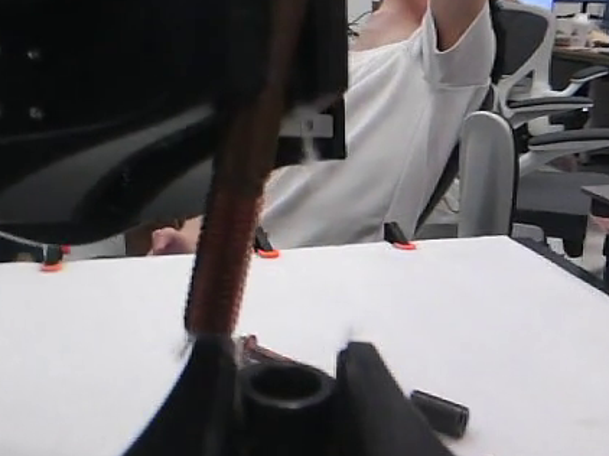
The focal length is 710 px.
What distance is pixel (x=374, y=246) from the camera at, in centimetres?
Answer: 69.7 centimetres.
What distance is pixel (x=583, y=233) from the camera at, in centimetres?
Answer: 180.0 centimetres.
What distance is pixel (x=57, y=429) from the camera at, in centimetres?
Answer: 39.4 centimetres.
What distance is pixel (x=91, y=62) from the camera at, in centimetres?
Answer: 13.0 centimetres.
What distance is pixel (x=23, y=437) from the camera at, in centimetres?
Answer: 38.5 centimetres.
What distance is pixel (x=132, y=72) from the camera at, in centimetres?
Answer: 11.9 centimetres.
